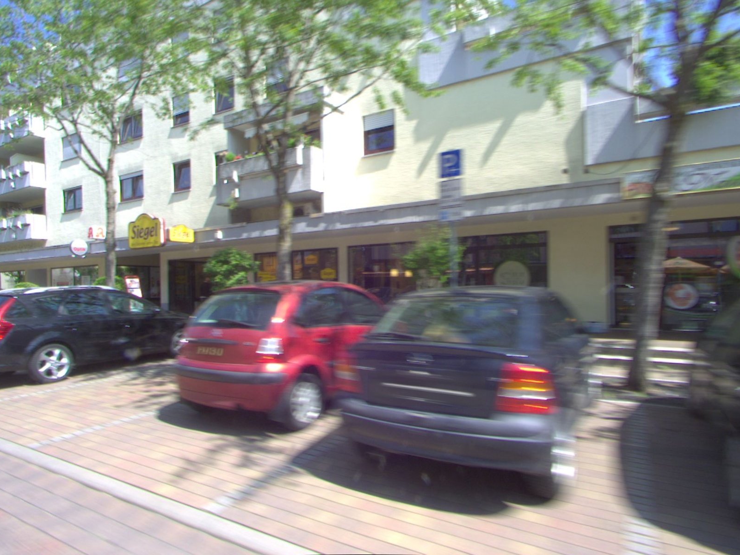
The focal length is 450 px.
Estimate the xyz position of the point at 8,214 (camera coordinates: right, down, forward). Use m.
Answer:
(-22.95, -3.82, 28.44)

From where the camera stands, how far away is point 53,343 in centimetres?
744

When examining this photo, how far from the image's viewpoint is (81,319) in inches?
302

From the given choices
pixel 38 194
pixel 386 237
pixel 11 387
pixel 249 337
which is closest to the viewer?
pixel 249 337

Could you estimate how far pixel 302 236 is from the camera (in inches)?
561

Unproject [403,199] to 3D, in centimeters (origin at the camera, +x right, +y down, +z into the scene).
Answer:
(100, -226, 1379)

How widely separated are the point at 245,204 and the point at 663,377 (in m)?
13.1

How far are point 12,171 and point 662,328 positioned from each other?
1230 inches

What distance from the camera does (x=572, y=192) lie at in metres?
9.48

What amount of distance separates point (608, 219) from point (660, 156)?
5687 millimetres

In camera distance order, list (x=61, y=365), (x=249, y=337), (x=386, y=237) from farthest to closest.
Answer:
(x=386, y=237), (x=61, y=365), (x=249, y=337)

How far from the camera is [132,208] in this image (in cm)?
2094

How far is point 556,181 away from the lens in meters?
11.6

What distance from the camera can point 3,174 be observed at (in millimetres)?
25704

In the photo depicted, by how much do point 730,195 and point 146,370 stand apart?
1127 cm

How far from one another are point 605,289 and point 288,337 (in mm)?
9182

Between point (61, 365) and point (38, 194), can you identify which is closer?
point (61, 365)

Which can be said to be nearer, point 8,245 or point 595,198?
point 595,198

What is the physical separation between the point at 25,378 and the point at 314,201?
975 cm

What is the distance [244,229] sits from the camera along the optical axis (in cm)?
1432

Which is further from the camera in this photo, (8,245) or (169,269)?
(8,245)

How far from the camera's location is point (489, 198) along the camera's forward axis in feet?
33.9

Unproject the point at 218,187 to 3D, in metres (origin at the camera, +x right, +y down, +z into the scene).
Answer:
(-5.23, -3.00, 15.62)
